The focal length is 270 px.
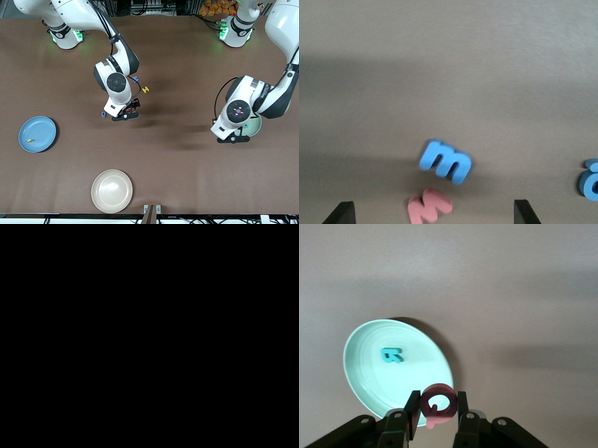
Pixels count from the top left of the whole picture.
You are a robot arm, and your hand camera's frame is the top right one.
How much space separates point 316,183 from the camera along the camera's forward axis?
0.215 m

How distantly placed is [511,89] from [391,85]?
0.090m

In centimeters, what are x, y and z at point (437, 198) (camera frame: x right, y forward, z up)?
(-0.8, 21.2, -6.8)

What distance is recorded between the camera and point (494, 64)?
19.8 centimetres

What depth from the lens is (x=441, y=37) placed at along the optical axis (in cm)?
19.3

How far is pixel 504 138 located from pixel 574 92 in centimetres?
6.5

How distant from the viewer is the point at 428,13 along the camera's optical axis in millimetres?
190

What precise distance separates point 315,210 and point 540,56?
214mm

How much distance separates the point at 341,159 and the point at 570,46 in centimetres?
19.4

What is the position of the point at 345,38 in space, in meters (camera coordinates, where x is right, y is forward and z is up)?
(-0.073, 0.192, 0.053)

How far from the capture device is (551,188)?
0.221 m

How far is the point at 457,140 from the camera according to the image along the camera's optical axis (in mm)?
210

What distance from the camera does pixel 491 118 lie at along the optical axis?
207 millimetres

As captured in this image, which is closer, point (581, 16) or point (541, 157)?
point (581, 16)

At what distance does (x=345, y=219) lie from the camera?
138 mm

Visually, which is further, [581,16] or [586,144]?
[586,144]

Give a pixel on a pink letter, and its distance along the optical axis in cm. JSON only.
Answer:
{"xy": [428, 208], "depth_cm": 21.3}
